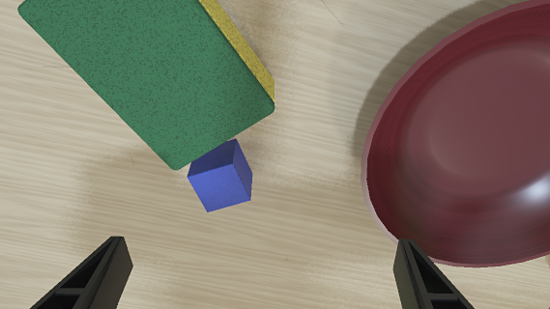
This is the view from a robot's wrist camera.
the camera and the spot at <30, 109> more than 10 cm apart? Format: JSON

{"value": true}

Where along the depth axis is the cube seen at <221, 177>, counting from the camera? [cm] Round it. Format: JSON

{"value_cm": 21}

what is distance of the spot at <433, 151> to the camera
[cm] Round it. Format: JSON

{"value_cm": 23}

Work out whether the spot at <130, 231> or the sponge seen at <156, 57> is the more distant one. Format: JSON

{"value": "spot at <130, 231>"}

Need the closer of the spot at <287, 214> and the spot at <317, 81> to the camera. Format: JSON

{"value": "spot at <317, 81>"}

